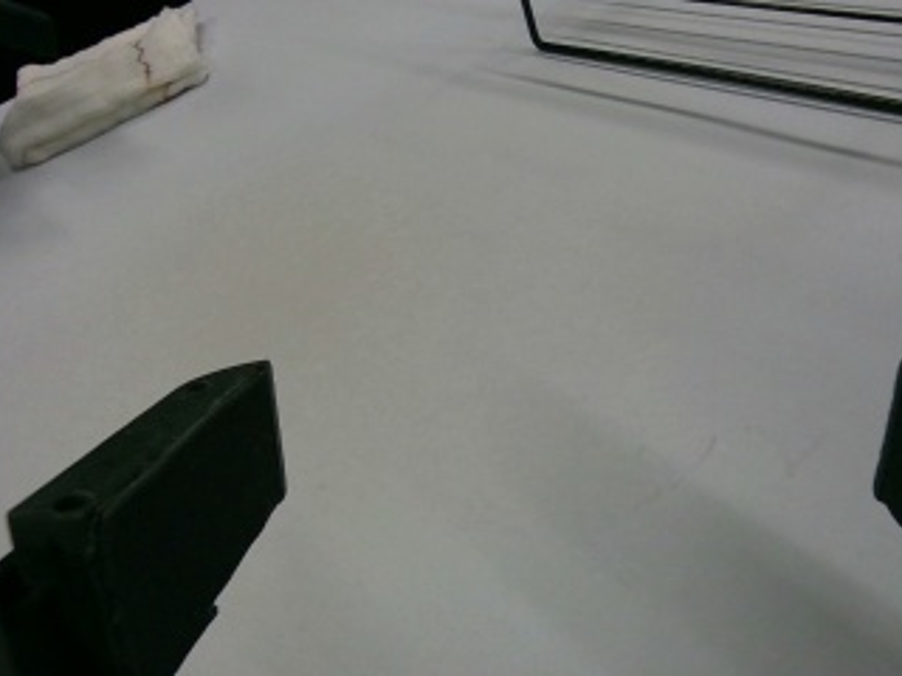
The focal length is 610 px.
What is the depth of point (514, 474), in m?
0.160
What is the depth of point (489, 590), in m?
0.142
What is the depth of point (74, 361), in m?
0.243
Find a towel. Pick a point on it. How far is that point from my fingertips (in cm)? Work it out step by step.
Where the fingertips would meet: pixel (568, 373), depth ≈ 11.2 cm
Towel: pixel (88, 91), depth ≈ 40.2 cm
Forward = object depth − fingertip depth = 40.2 − 11.2 = 29.0 cm
Right of the fingertips ≈ -29.4 cm
Down from the fingertips ≈ -16.9 cm
Distance = √(forward² + right² + down²) = √(29.0² + (-29.4)² + (-16.9)²) = 44.6 cm
